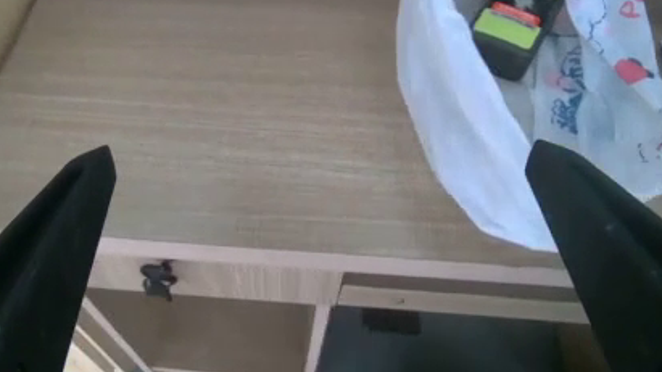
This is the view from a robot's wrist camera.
Which of these is closer to the viewer: the spot at (327, 361) or the spot at (245, 282)?
the spot at (245, 282)

Which of these is closer to the viewer: the spot at (155, 163) or the spot at (390, 76)?
the spot at (155, 163)

Which of these is closer to the viewer: the spot at (405, 221) or the spot at (171, 329)?
the spot at (405, 221)

Report the point-to-point distance between the spot at (155, 163) and the spot at (390, 76).
about 8.8 inches

How far apart, point to point, are the spot at (245, 282) and the spot at (171, 329)?
about 20.5 inches

From the spot at (327, 361), how far is the spot at (653, 305)?
about 40.3 inches

Find the depth of the spot at (653, 305).
about 3.6 inches

